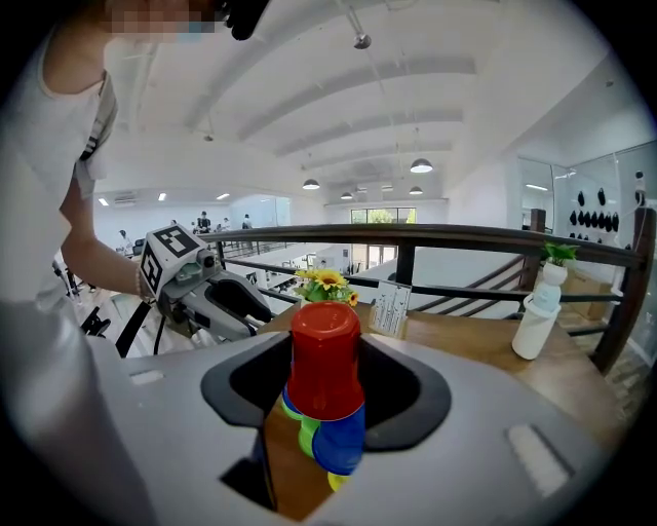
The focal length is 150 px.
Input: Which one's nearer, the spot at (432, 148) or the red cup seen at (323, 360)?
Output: The red cup seen at (323, 360)
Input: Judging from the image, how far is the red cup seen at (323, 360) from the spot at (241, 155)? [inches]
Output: 203.7 in
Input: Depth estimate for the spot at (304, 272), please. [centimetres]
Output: 46.6 cm
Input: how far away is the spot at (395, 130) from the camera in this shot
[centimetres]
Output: 291.0 cm
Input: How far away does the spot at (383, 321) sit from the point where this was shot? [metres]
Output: 0.398 m
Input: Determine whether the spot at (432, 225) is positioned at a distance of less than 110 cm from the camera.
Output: Yep
